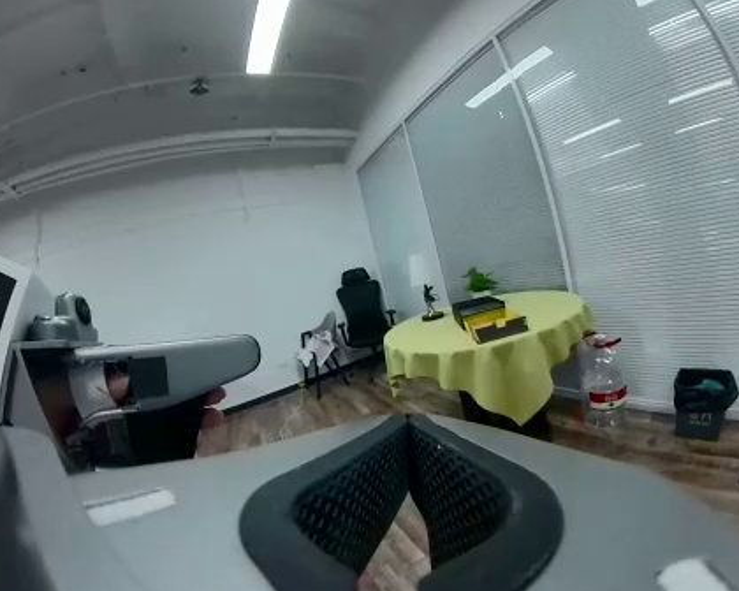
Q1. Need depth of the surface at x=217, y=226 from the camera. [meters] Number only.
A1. 2.75

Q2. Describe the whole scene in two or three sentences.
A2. A wide-angle view shows an indoor room with a white wall, a wood-look floor and large glass panels with blinds on the right. A round table with a yellow-green cloth holds a plant, a lamp and an open black and yellow box, with chairs behind it and clear bottles and a black bin nearby. Grey gripper parts with dark textured jaws fill the foreground.

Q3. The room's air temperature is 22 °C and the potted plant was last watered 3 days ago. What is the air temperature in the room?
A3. The air temperature in the room is 22 °C.

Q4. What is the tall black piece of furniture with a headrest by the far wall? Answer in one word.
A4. Chair

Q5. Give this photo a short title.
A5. Gripper's view of an office room

